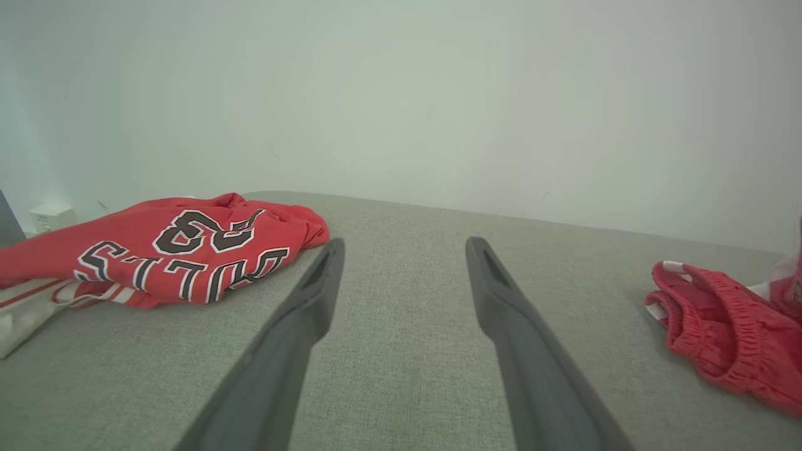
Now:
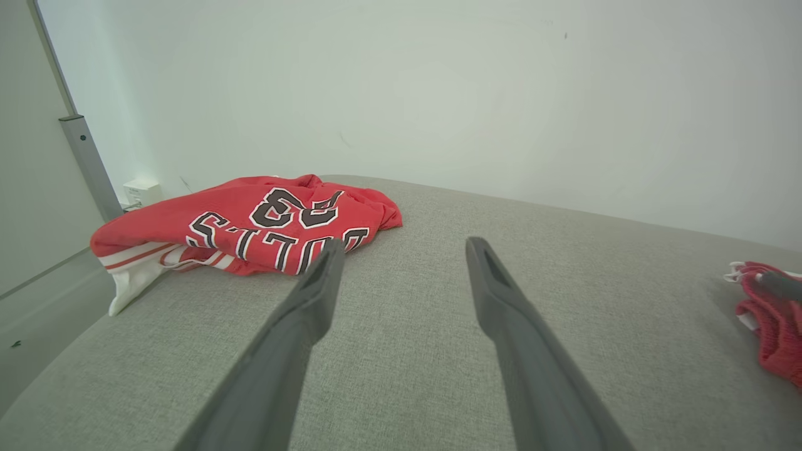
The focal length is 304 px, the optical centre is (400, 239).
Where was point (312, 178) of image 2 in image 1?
[233, 196]
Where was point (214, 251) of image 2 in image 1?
[111, 284]
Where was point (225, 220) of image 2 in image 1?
[123, 249]
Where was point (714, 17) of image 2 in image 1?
[615, 35]
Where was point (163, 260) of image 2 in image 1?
[55, 297]
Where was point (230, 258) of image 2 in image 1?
[130, 290]
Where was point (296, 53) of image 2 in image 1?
[219, 66]
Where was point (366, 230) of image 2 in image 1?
[285, 250]
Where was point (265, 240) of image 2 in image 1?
[168, 269]
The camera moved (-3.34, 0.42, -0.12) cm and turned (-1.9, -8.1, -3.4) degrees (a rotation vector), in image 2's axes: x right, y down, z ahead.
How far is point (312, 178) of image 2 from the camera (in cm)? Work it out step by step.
Same point in image 1: (233, 196)
Lens distortion: small
Without the rotation = (233, 196) rotated by (1.9, 8.1, 3.4) degrees = (287, 181)
Disparity in x = 287 − 312 = -25 px
Pixels from centre = 287 − 400 = -113 px
Depth = (focal length × move right − pixels from centre × move ahead) / disparity = (304 × (-3.34) − (-113) × (-0.12)) / (-25) = (-1015.36 − 13.56) / (-25) = -1028.92 / (-25) = 41.2 cm
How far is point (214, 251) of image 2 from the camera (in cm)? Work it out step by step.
Same point in image 1: (111, 284)
Lens distortion: too large to triangulate
Estimated depth ≈ 27.3 cm
